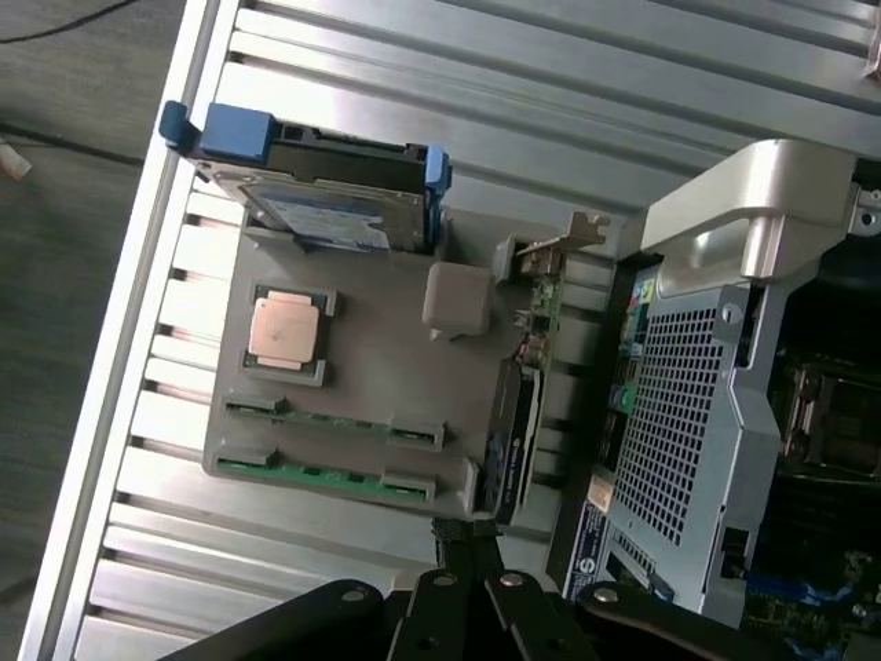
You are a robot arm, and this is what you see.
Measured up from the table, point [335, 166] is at 15.9 cm.
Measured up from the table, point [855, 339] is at 2.4 cm.
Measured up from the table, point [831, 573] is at 2.1 cm.
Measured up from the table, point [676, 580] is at 15.0 cm.
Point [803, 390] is 2.6 cm above the table.
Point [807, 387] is 2.6 cm above the table.
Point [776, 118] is 0.0 cm above the table.
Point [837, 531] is 2.2 cm above the table.
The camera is 38.3 cm above the table.
